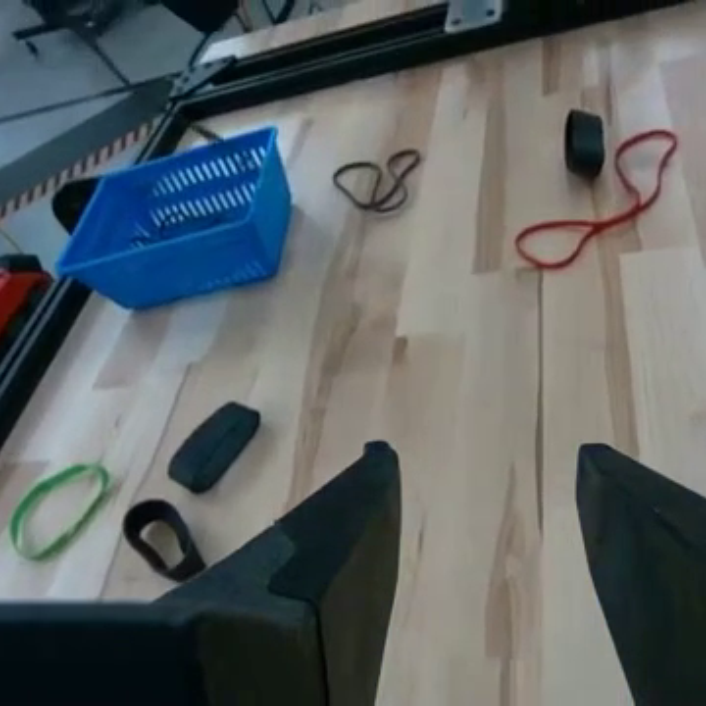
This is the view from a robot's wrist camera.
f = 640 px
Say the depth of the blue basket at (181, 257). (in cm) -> 42.2
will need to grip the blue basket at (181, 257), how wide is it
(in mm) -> 161
